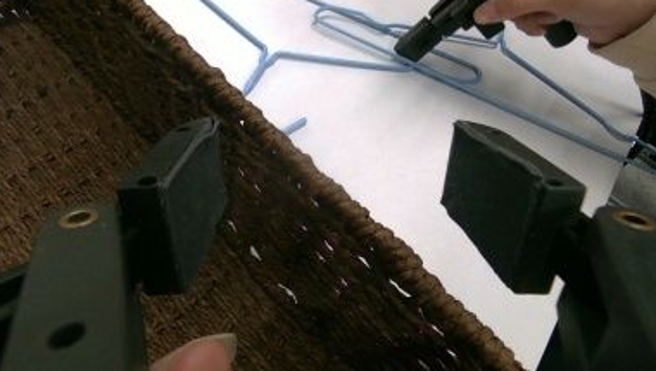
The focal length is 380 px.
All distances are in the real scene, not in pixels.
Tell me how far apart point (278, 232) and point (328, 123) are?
0.503ft

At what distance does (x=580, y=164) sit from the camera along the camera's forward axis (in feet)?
1.190

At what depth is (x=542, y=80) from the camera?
419 mm

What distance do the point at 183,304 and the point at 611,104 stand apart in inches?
19.06

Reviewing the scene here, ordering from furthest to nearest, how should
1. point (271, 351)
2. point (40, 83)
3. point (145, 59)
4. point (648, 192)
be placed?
point (648, 192) → point (40, 83) → point (271, 351) → point (145, 59)

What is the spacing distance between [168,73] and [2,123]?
0.502ft

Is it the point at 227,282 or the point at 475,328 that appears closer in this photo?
the point at 475,328

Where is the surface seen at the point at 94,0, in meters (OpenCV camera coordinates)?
(-0.114, -0.090, 0.176)

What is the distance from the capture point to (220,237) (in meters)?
0.229

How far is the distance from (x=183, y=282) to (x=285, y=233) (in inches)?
3.44

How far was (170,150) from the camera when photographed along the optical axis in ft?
0.290

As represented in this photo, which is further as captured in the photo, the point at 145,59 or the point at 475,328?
the point at 145,59

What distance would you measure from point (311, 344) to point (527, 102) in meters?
0.331

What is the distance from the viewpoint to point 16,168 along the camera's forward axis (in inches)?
8.55

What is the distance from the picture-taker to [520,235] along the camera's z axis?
86 millimetres

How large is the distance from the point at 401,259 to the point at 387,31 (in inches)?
12.85

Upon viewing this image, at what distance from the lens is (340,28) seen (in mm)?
372

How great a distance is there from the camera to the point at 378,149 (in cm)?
30.6

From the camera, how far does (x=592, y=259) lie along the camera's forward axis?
0.071 meters

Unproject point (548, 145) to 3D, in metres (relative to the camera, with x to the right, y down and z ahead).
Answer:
(0.211, -0.038, 0.365)

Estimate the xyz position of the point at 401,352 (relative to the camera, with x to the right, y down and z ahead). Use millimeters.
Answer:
(29, 67, 152)

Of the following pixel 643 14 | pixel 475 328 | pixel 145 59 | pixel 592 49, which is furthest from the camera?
pixel 592 49

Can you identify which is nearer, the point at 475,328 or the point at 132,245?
the point at 132,245
